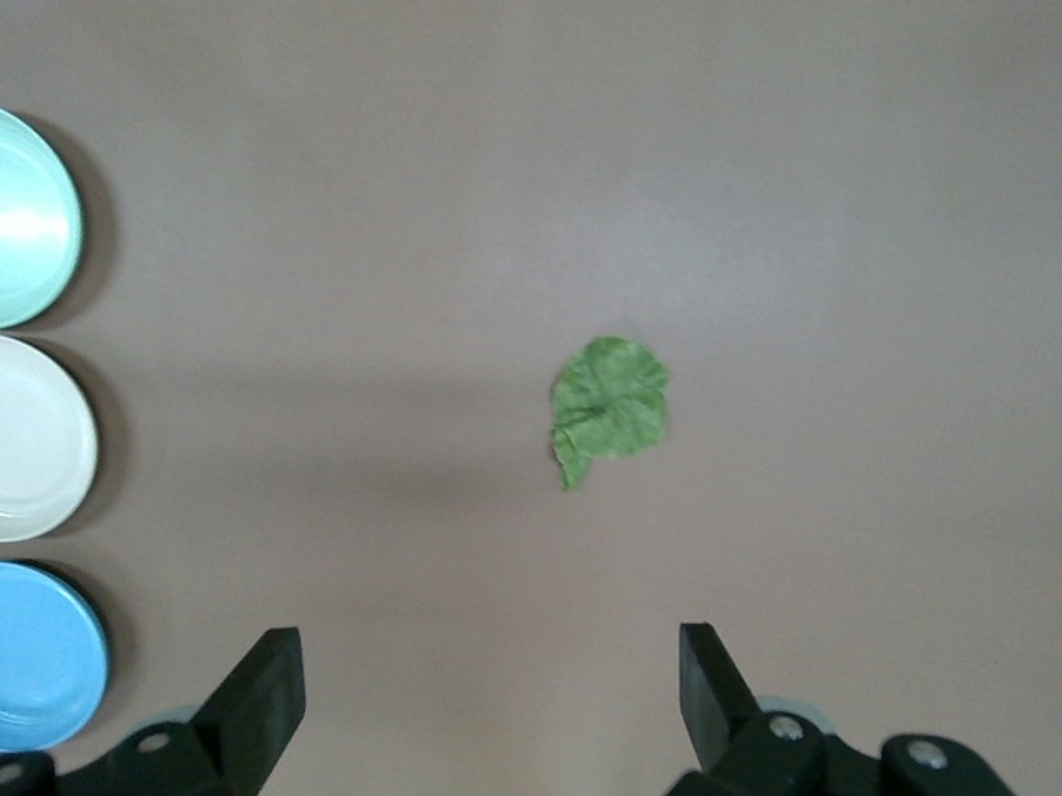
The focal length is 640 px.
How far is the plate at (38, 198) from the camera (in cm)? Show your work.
Real size ≈ 15.1 cm
Opposite edges: (41, 138), (41, 310)
Size in the image = 310 - 138 = 172 px
Depth = focal length × real size / size in the image = 640 × 15.1 / 172 = 56.2 cm
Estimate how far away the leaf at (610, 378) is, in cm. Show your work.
Real size ≈ 11.0 cm
Opposite edges: (610, 337), (610, 456)
Size in the image = 456 - 337 = 119 px
Depth = focal length × real size / size in the image = 640 × 11.0 / 119 = 59.2 cm
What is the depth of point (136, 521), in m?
0.62
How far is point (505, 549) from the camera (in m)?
0.62
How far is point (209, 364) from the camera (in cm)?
59.8
